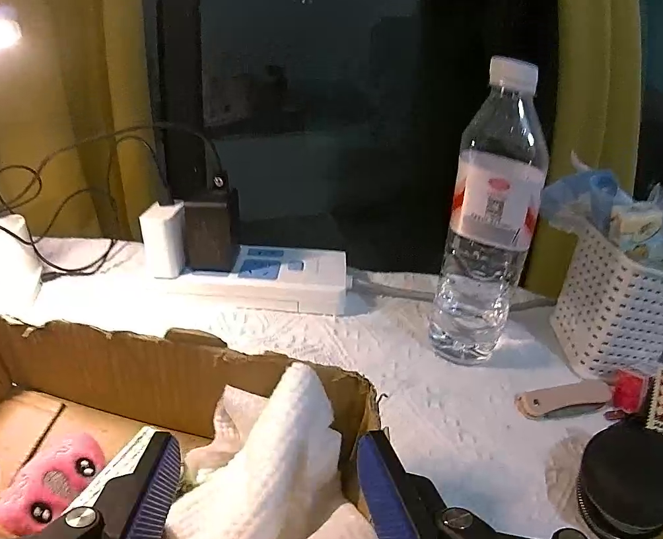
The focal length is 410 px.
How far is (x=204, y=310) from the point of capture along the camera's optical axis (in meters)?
0.33

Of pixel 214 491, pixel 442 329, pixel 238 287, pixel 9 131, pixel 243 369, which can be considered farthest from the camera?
pixel 9 131

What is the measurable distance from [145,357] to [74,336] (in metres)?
0.05

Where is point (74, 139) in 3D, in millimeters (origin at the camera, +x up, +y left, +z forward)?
(197, 343, 464)

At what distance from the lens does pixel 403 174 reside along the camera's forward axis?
32.15 inches

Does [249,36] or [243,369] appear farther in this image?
[249,36]

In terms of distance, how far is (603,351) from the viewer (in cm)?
28.3

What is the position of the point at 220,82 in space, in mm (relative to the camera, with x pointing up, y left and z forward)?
(346, 187, 669)

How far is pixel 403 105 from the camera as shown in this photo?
0.75m

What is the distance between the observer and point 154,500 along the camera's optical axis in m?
0.08

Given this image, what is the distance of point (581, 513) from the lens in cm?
18.6

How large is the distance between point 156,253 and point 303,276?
0.13 m

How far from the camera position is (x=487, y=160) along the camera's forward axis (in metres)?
0.24

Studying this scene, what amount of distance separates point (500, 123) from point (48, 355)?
0.32m

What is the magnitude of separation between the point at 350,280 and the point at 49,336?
0.27 m

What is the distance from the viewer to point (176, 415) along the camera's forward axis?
0.707ft

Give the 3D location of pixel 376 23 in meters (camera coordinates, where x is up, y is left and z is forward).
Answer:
(0.468, -0.101, 0.669)

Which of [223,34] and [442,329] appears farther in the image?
[223,34]

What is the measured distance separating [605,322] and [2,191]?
712 mm

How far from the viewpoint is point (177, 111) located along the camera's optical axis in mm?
657

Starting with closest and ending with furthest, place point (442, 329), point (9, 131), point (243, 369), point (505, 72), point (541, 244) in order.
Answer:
point (243, 369) < point (505, 72) < point (442, 329) < point (9, 131) < point (541, 244)

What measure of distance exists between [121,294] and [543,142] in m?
0.37

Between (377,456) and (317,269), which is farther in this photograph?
(317,269)
